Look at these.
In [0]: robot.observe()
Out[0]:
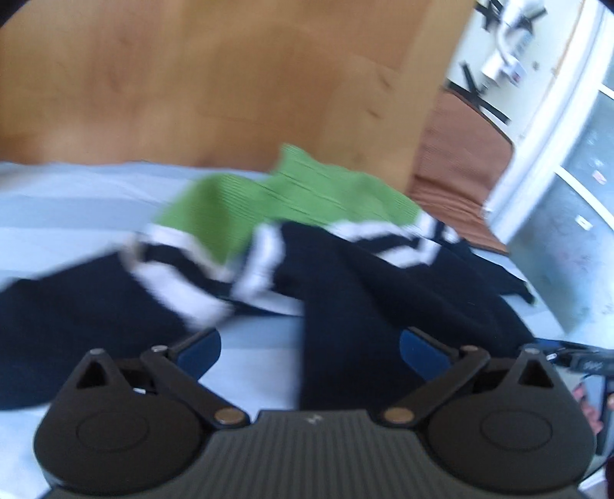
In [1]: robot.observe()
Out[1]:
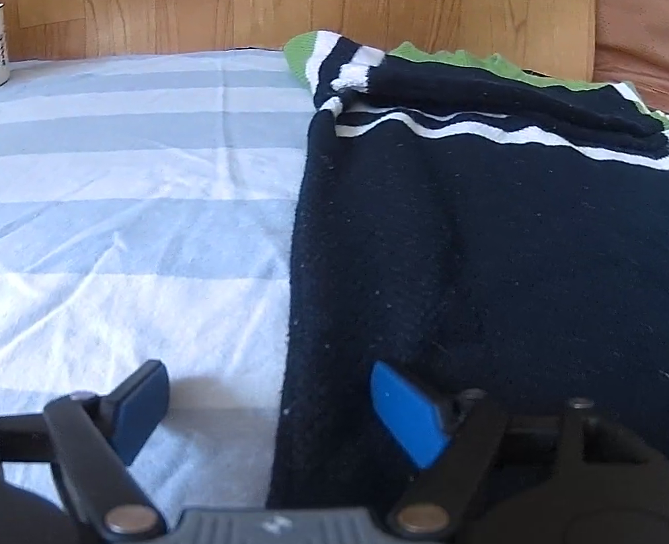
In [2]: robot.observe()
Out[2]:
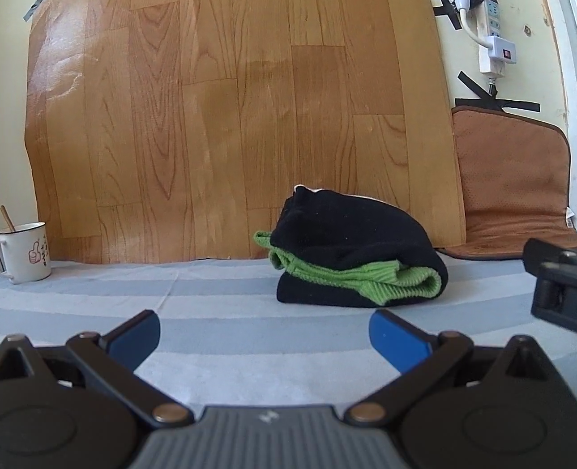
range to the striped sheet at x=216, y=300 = 0.367 m
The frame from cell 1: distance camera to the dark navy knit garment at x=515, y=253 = 0.233 m
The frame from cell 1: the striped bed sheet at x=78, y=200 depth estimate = 0.239 m
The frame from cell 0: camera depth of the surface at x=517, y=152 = 0.587 m
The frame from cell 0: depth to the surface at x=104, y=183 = 0.256 m
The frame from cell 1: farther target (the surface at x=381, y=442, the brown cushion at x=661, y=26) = The brown cushion at x=661, y=26
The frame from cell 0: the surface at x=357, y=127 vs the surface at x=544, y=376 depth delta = 0.353 m
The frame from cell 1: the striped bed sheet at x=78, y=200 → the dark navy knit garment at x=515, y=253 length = 0.229 m
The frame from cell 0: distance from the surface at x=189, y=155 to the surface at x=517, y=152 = 0.779 m
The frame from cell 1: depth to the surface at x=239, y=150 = 0.296 m
